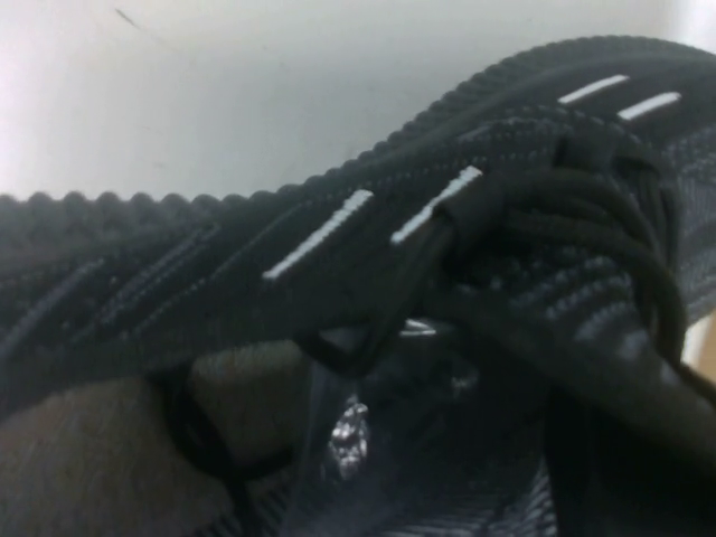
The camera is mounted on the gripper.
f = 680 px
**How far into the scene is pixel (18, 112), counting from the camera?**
approximately 0.187 meters

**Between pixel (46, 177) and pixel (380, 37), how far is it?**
approximately 0.110 meters

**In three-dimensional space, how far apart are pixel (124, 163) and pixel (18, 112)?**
approximately 0.030 meters

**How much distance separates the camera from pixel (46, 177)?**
approximately 0.192 meters

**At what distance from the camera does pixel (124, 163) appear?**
approximately 0.200 meters

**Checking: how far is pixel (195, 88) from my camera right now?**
approximately 0.202 meters

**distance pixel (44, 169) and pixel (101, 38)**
approximately 0.040 meters

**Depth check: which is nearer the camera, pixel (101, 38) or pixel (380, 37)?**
pixel (101, 38)

